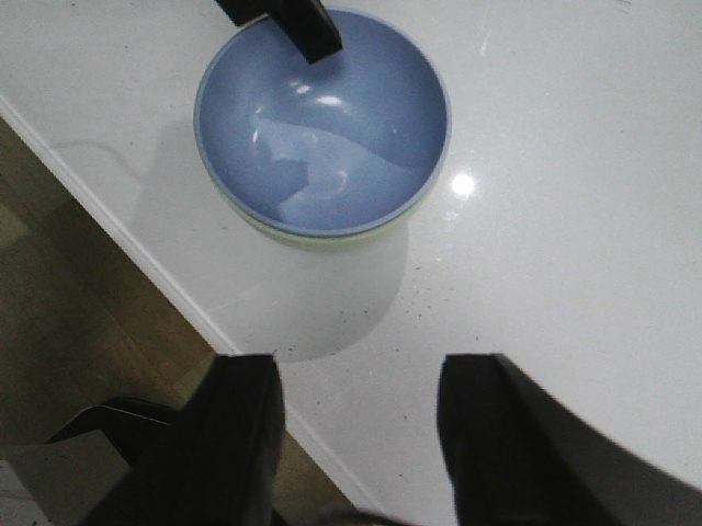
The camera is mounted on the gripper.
Between the surface at (316, 442) and the surface at (459, 123), the one lying at greater depth is the surface at (459, 123).
The range from the camera to the surface at (498, 438) is 0.09m.
A string stretched from the surface at (163, 18) to the surface at (498, 438) would measure 0.41m.
The depth of the surface at (75, 81) is 0.38m.
In camera coordinates, the surface at (111, 70) has a depth of 0.39m.
Seen from the camera, the surface at (588, 204) lies at a depth of 0.35m.
From where the picture was taken, the surface at (163, 18) is about 0.41m away.
